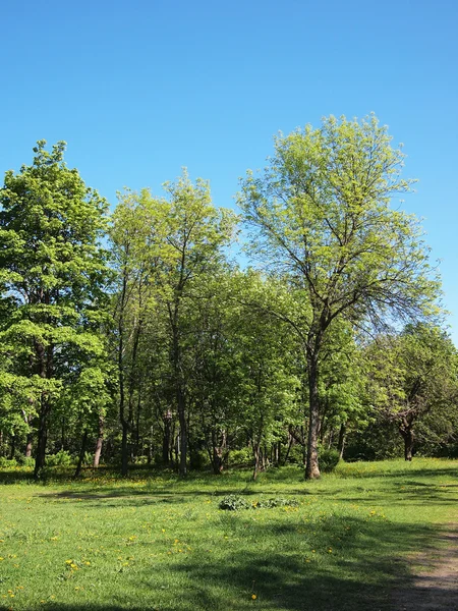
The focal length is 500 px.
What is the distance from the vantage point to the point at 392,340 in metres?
24.1

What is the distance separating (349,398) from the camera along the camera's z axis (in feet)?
99.6

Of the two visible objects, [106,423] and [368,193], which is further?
[106,423]

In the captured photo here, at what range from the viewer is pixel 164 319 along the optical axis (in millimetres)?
32469

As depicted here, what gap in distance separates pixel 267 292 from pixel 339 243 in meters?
4.47

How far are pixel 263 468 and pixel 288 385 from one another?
9257 mm

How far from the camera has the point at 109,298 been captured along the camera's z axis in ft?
107

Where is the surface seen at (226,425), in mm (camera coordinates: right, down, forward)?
(-146, 6874, 28766)

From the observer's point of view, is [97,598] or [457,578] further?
[457,578]

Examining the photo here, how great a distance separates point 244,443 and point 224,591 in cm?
4034

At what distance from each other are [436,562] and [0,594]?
23.7 ft

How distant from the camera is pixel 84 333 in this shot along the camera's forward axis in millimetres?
29906

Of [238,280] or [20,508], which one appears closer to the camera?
[20,508]

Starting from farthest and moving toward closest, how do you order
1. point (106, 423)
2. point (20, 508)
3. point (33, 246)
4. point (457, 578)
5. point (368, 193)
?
point (106, 423) → point (33, 246) → point (368, 193) → point (20, 508) → point (457, 578)

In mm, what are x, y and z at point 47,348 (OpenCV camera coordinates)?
(-11175, 2661, 30781)

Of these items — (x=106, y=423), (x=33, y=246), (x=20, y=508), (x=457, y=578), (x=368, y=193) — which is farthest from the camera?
(x=106, y=423)

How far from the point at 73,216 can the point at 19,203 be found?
10.4 ft

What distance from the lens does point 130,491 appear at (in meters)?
23.5

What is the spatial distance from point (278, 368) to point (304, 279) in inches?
198

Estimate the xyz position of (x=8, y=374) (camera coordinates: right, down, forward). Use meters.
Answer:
(-11.98, 3.73, 27.20)

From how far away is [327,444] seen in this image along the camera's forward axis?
58.9m

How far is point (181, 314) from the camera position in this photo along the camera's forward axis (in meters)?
31.2

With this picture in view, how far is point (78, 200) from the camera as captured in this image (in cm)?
3128
